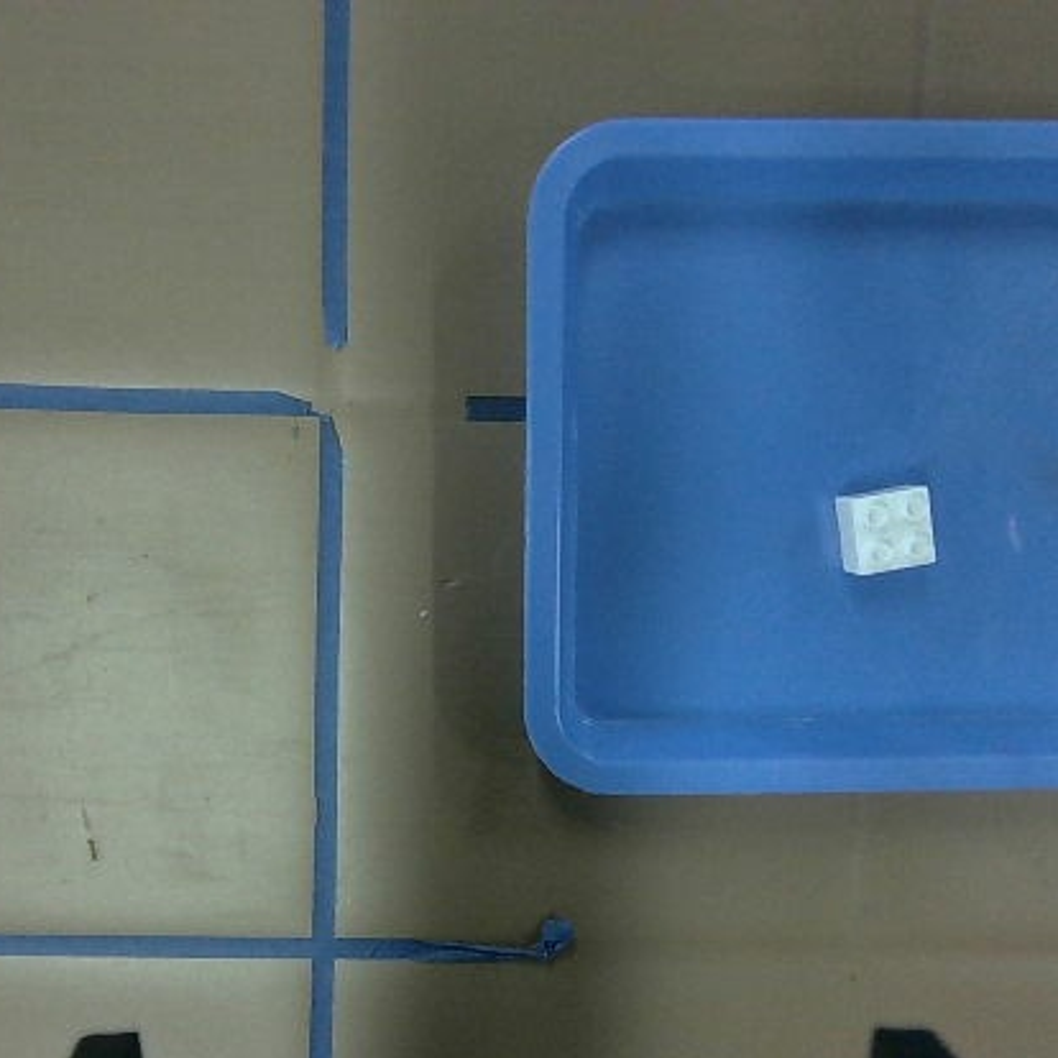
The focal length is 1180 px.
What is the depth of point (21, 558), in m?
0.503
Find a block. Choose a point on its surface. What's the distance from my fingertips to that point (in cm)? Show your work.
Where the fingertips would meet: at (512, 1043), depth ≈ 16.0 cm
Block: at (888, 535), depth ≈ 48.7 cm
Ahead = object depth − fingertip depth = 48.7 − 16.0 = 32.7 cm
Right of the fingertips ≈ 18.0 cm
Down from the fingertips ≈ -9.2 cm
Straight-line distance = √(ahead² + right² + down²) = √(32.7² + 18.0² + (-9.2)²) = 38.4 cm
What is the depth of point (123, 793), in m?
0.520
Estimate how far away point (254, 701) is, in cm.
51.5
